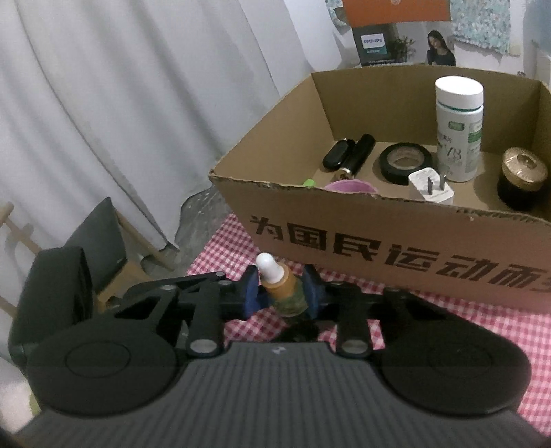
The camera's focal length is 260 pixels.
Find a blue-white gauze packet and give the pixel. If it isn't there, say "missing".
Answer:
missing
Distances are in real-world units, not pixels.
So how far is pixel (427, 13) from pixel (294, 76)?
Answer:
815 millimeters
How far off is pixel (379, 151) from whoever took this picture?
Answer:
315 millimeters
